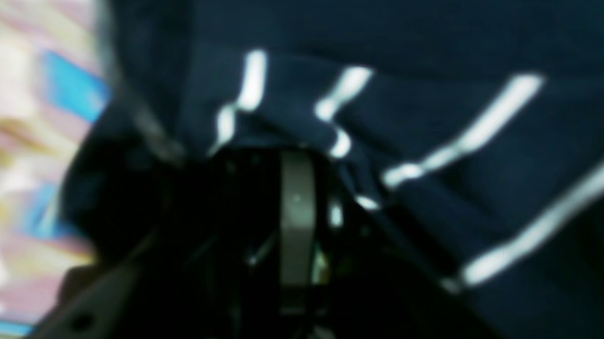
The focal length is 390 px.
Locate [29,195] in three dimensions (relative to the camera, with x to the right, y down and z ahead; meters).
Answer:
(-0.075, 0.007, 0.104)

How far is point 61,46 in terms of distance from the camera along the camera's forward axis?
0.11 m

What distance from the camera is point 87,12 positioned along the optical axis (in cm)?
10.8

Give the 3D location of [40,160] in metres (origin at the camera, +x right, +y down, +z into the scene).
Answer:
(-0.072, -0.002, 0.104)

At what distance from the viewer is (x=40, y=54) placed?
0.10m

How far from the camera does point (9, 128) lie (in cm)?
10.2

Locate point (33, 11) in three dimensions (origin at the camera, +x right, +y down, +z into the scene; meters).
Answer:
(-0.072, -0.043, 0.104)

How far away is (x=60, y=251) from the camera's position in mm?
105

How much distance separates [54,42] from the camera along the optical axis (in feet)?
0.35

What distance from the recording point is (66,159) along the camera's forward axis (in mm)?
104

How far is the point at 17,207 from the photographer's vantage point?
103 millimetres

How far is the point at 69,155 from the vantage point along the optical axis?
10.4 cm
